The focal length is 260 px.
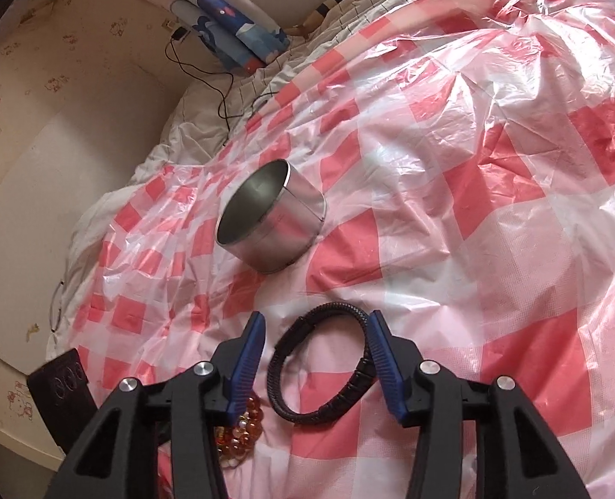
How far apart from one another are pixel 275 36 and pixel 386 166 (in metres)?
0.844

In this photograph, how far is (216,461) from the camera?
4.6 cm

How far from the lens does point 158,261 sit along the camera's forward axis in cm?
43.9

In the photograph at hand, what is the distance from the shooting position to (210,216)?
1.212 ft

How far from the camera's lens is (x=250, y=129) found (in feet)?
1.804

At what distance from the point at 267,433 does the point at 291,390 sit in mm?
38

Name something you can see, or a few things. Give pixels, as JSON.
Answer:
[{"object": "beige wall", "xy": [58, 138]}]

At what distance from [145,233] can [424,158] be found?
0.532 metres

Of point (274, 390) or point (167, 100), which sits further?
point (167, 100)

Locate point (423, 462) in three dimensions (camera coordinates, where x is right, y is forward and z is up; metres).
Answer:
(0.027, 0.042, -0.050)

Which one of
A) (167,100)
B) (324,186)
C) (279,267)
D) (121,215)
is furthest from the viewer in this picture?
(167,100)

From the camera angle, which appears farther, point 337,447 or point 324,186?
point 324,186

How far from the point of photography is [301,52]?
0.643 meters

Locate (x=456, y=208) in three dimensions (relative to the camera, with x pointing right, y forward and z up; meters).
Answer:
(0.083, 0.129, 0.024)

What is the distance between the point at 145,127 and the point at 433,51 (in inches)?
42.71

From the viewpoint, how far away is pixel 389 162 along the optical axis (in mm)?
184

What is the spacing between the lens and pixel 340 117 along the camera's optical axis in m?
0.295

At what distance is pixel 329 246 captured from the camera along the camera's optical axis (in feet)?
0.639
